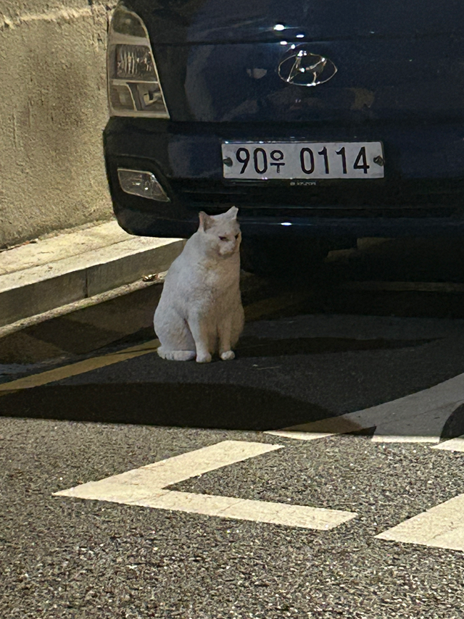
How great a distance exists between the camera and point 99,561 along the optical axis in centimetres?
286

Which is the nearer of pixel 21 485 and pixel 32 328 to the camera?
pixel 21 485

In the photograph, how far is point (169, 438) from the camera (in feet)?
12.1

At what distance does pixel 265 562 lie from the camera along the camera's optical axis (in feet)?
9.25

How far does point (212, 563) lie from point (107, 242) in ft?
11.6

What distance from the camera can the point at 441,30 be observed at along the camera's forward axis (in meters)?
4.21

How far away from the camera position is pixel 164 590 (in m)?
2.71

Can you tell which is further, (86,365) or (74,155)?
(74,155)

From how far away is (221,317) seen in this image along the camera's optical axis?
441 cm

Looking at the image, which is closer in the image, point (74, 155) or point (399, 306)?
point (399, 306)

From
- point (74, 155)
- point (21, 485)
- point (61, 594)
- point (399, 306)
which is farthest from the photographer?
point (74, 155)

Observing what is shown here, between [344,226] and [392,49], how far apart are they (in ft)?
2.17

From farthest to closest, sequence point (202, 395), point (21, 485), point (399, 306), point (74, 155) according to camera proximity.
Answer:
point (74, 155)
point (399, 306)
point (202, 395)
point (21, 485)

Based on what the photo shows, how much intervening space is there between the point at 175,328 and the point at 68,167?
2164 millimetres

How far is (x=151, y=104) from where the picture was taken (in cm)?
471

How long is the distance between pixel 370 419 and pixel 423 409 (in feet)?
0.60

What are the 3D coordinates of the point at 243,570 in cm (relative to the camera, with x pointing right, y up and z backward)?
(3, -60, -278)

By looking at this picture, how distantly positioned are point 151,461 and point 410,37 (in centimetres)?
180

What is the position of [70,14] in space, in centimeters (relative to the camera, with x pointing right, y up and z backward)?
(-84, 153, -625)

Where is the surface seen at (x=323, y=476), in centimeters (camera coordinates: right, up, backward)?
(25, -46, -331)

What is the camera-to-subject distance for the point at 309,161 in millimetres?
4389

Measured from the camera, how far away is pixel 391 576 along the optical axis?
2715mm

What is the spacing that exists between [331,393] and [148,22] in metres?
1.65
